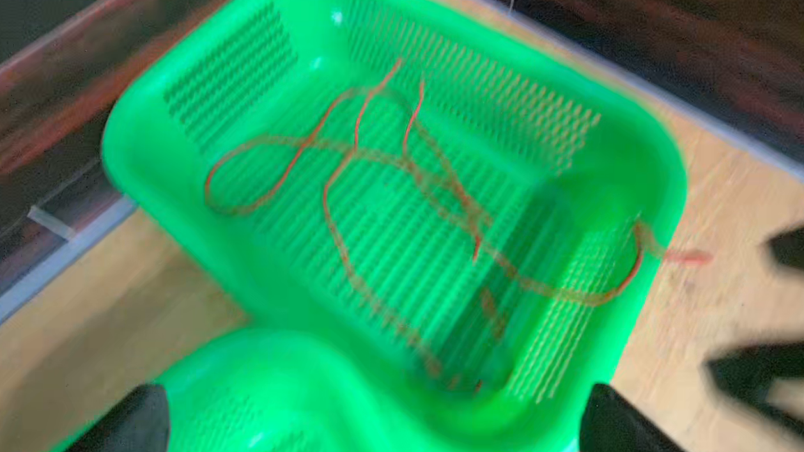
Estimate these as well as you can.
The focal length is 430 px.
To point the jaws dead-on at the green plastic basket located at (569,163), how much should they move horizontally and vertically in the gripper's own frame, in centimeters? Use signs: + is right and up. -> +16.5, -6.6
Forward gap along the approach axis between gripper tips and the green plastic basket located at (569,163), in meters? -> 0.249
